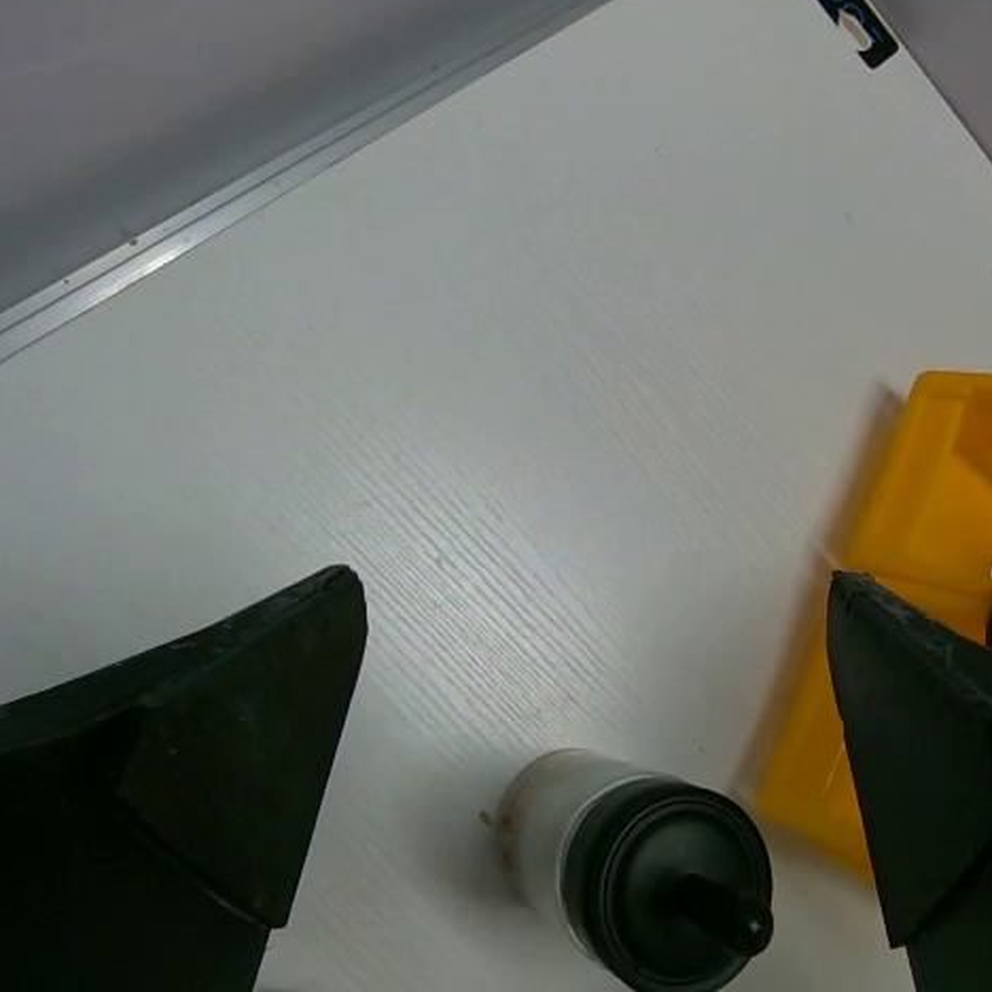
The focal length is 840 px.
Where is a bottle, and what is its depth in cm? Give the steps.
Position in the image: (645, 863)
Edge pixels: (580, 948), (694, 785)
Size in pixels = √((694 − 580)² + (948 − 785)²) = 199 px
Physical size ≈ 5.8 cm
Distance = focal length × physical size ÷ size in pixels = 840 × 5.8 ÷ 199 = 24.5 cm
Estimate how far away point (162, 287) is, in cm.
32.7
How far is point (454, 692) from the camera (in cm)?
34.0
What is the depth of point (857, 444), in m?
0.44
